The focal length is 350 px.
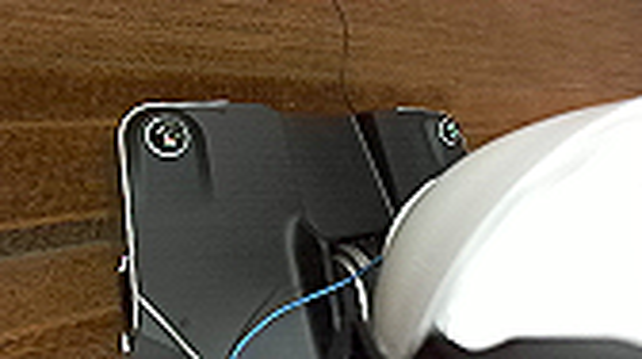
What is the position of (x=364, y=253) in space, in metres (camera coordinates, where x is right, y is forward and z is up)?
(0.055, 0.431, -0.093)

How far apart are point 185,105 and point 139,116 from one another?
2.43 inches

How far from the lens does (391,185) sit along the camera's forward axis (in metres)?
0.620

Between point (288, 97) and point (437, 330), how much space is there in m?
0.594

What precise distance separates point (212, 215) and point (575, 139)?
1.291ft

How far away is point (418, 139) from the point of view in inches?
26.84

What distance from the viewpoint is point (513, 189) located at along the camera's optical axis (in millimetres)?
159

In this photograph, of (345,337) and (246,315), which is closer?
(345,337)

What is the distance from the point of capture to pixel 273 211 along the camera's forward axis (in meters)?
0.482

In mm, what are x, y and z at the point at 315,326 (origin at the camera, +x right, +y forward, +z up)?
(-7, 439, -187)

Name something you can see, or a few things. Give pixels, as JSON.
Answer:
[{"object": "white bowl", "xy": [521, 231]}]

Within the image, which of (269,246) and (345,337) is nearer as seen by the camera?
(345,337)

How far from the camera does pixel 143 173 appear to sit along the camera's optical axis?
42.9 centimetres

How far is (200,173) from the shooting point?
461mm

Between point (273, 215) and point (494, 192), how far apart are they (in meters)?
0.352

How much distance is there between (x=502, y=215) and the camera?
0.167 m

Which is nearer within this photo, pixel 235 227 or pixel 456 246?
pixel 456 246

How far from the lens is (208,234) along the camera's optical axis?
437 mm
